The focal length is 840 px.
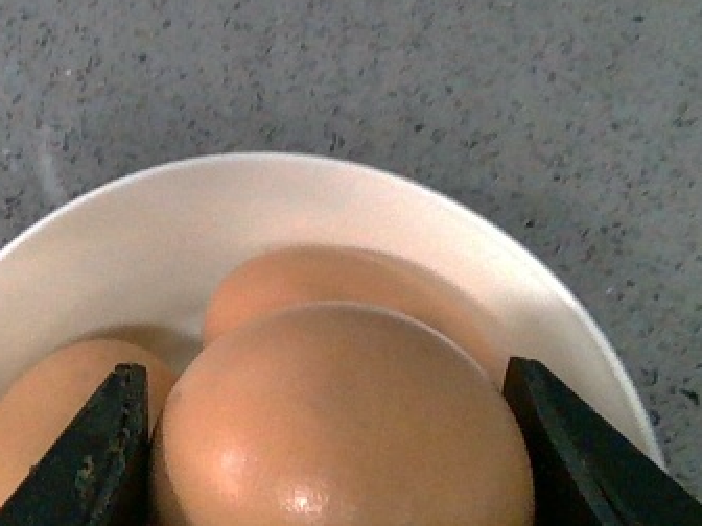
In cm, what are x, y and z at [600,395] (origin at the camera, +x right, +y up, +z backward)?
(3.7, -2.0, -13.1)

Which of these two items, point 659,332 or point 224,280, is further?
point 659,332

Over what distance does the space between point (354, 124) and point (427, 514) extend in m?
0.14

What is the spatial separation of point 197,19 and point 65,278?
0.368 ft

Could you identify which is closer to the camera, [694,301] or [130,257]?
[130,257]

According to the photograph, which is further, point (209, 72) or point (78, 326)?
point (209, 72)

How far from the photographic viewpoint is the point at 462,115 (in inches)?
8.42

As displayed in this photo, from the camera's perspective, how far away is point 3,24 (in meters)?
0.22

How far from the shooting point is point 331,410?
8.2 cm

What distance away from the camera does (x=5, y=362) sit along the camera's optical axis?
136mm

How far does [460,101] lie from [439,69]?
0.47 inches

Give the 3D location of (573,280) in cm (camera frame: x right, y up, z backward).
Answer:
(4.8, -0.4, -19.2)

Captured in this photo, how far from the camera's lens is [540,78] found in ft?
0.73

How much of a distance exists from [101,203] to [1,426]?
0.131 ft

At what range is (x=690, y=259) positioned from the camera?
196mm

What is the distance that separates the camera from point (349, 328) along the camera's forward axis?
0.09m

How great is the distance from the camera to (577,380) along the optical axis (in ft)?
0.44

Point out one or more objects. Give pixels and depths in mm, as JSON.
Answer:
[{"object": "egg", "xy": [343, 497], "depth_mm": 78}, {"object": "white bowl", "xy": [197, 195], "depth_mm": 145}]
